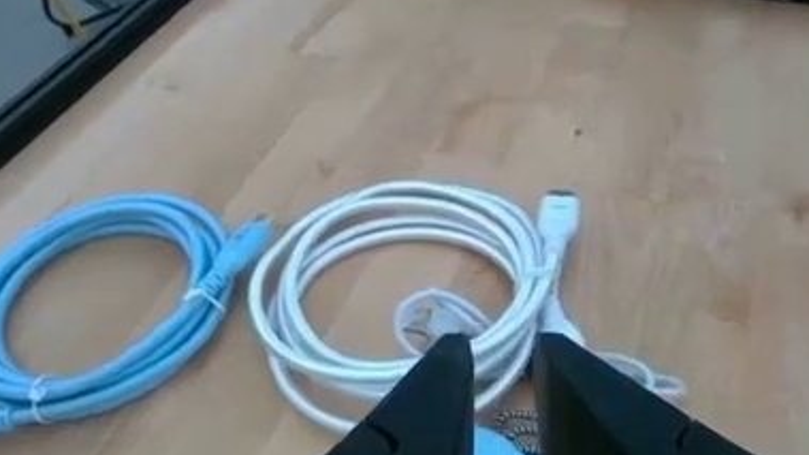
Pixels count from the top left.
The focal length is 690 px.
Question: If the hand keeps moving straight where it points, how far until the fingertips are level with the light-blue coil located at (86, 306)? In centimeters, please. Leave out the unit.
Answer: 22.2

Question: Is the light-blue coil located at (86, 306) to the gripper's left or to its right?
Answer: left

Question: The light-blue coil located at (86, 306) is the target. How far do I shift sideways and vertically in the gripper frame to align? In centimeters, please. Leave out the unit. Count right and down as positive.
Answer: -18.8, 9.9

